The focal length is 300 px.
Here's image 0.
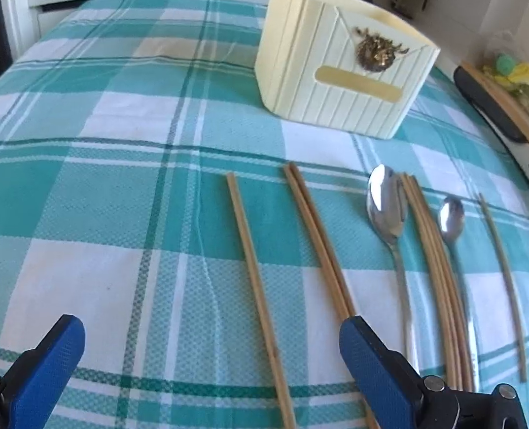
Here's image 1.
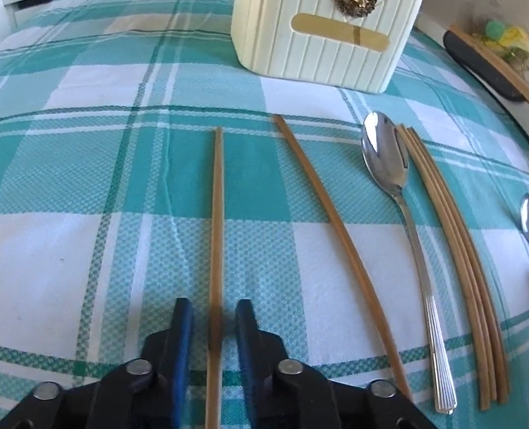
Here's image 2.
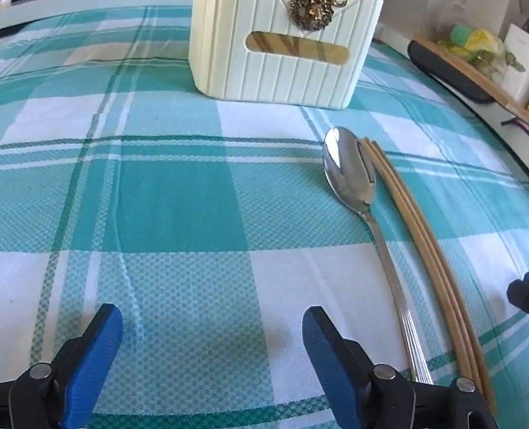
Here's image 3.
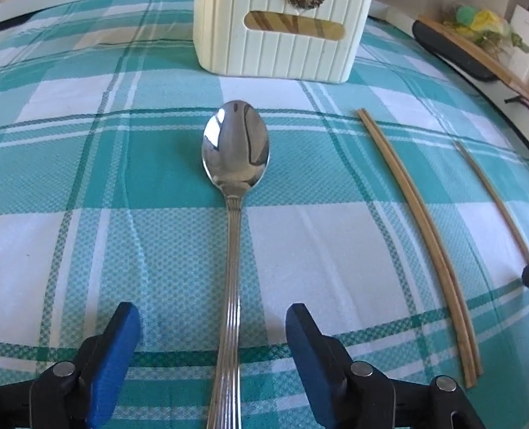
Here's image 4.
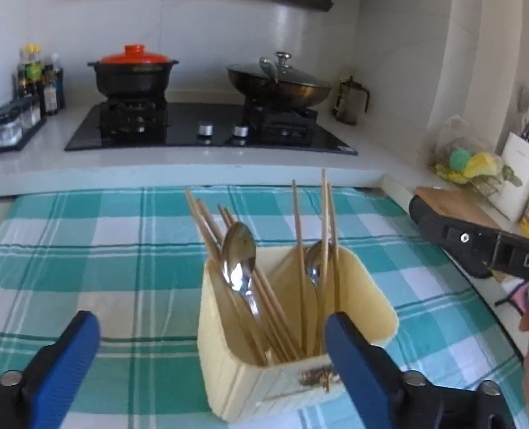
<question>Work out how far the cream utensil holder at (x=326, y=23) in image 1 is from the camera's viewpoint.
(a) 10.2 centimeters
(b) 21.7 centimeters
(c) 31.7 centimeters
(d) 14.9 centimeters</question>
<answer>b</answer>
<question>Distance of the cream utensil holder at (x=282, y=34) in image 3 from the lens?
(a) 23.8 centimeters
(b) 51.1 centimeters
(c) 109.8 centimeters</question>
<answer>a</answer>
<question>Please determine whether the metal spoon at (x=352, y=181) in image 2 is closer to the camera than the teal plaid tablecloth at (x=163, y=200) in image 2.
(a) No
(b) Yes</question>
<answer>a</answer>
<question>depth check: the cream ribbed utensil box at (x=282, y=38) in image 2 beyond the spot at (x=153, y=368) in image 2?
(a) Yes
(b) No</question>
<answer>a</answer>
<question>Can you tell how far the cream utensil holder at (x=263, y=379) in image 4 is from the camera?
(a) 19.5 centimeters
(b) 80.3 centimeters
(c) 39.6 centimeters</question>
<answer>a</answer>
